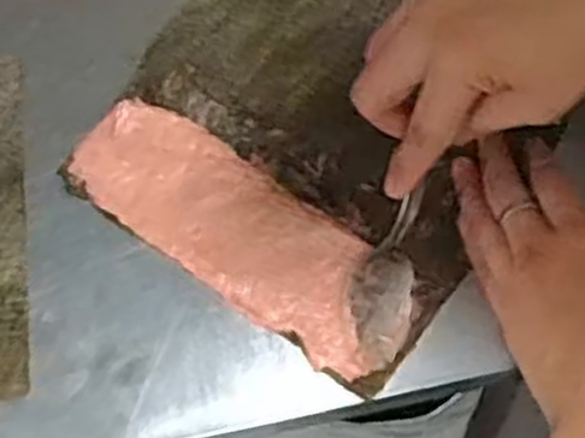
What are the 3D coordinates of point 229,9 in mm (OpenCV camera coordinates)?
(-34, -112, 526)

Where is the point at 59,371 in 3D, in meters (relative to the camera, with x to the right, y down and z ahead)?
(-0.111, 0.072, 0.456)

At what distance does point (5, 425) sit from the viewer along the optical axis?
0.447m

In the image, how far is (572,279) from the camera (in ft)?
1.295

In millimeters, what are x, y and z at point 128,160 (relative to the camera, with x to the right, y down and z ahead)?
(-83, -29, 490)

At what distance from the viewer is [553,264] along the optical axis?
0.404 m

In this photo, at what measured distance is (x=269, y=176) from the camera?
0.478 meters

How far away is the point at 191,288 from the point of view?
47.2 centimetres

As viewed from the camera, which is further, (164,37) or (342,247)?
(164,37)

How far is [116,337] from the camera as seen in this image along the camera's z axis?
18.22 inches

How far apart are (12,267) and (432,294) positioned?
0.679 feet

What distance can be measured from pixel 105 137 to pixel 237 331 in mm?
122

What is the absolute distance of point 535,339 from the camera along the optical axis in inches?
15.64

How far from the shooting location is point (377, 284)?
17.27 inches

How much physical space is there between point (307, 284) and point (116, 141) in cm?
12.5

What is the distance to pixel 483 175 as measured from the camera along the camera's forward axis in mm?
456

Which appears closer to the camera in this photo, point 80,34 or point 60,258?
point 60,258

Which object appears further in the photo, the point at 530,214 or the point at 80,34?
the point at 80,34

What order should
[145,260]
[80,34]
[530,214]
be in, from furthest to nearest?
[80,34]
[145,260]
[530,214]

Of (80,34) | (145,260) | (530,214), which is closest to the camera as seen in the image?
(530,214)

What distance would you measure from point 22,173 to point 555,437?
11.53 inches

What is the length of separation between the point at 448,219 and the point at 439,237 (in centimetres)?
1.0

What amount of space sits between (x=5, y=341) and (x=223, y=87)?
0.170 m
